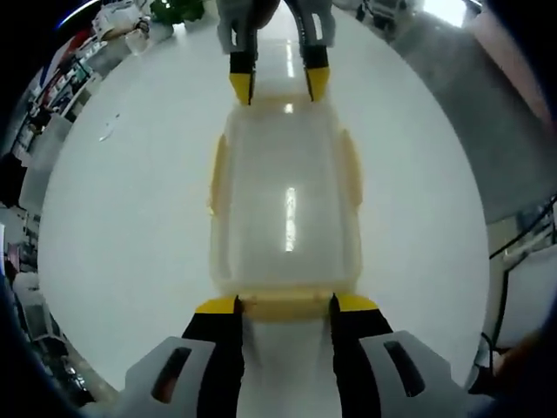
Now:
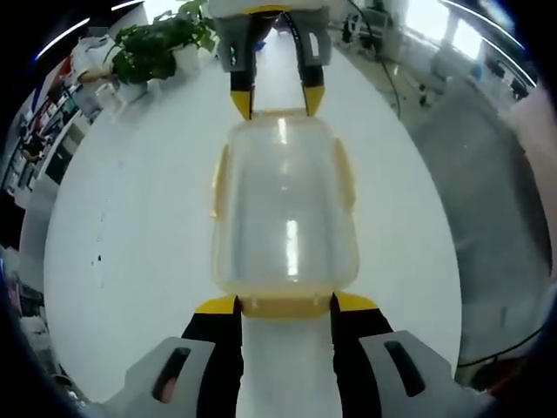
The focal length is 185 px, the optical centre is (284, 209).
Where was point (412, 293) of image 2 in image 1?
[401, 106]
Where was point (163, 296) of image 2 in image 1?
[173, 104]
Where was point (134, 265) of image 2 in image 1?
[153, 100]
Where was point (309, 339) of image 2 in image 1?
[304, 107]
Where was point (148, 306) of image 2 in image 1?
[154, 118]
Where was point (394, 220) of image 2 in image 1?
[374, 67]
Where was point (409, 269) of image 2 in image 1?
[393, 91]
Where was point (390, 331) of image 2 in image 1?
on the gripper
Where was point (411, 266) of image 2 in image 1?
[394, 90]
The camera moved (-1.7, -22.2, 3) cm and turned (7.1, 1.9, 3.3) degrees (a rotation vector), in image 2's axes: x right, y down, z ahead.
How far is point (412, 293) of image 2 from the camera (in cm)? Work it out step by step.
Same point in image 1: (401, 106)
Lens distortion: too large to triangulate
Depth by eye ≈ 16.8 cm
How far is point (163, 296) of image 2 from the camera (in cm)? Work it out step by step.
Same point in image 1: (173, 104)
Lens distortion: too large to triangulate
Depth by eye ≈ 17.7 cm
